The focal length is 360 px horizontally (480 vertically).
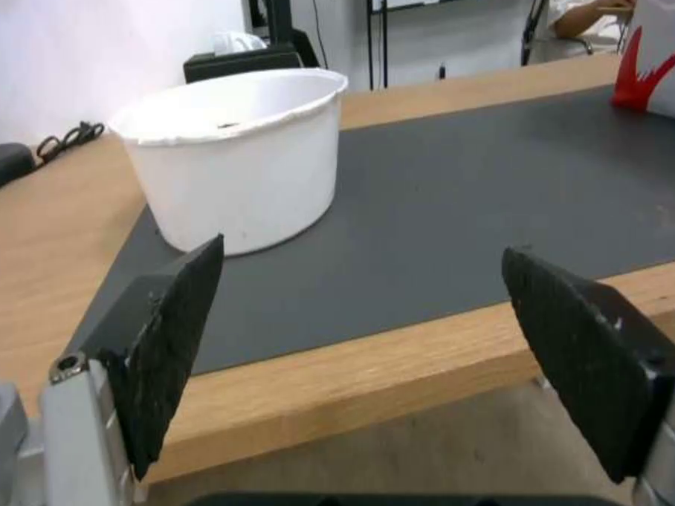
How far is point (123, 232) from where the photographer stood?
1.270 ft

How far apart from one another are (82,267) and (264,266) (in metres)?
0.182

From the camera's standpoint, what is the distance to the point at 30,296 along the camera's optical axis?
31.1cm

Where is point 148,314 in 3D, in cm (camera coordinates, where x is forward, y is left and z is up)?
(8.5, 4.5, -1.1)

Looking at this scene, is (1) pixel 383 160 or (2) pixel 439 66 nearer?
(1) pixel 383 160

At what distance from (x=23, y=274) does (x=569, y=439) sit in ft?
4.348

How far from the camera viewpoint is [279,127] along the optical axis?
279 millimetres

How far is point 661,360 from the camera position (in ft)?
0.233

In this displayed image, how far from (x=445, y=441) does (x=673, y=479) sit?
1148 millimetres

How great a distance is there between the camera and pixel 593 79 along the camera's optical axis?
0.688 m

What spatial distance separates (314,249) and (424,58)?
3132 mm

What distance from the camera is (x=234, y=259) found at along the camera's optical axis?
322 millimetres

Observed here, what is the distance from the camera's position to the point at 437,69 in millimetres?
3136

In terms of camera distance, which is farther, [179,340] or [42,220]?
[42,220]

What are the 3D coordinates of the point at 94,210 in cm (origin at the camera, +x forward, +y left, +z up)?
(43.7, 29.8, 3.9)

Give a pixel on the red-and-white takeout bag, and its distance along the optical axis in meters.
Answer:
(661, 64), 0.475 meters

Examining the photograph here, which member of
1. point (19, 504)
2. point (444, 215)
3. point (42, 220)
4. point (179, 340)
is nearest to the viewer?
point (19, 504)

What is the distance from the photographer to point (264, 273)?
0.996 feet
